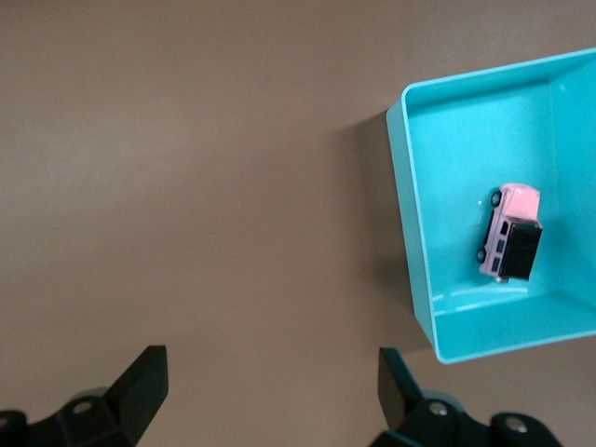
What distance is pixel <309, 243> from the camera at? Tell me briefly. 494 millimeters.
Camera-to-pixel <101, 377> range? Tell me briefly. Roughly 524 millimeters.
Find the depth of pixel <291, 372>. Tell me briefly. I'd say 531 millimeters.
Report the depth value at pixel <578, 163>. Tell me briefly. It's about 444 millimeters away.
If I'm looking through this camera, how far away is pixel <53, 17>? Tell me briefly. The camera is 432 millimeters from pixel <53, 17>.
What depth does the camera see pixel <284, 74> at? Tell me briefly. Somewhere near 452 millimeters.
Pixel <228, 109> — depth? Tell me briefly. 458 millimeters.
If you measured straight from pixel <284, 74> to pixel <53, 17> with a ruler, what would you get? Tell me briefly. Around 286 millimeters, point to point.
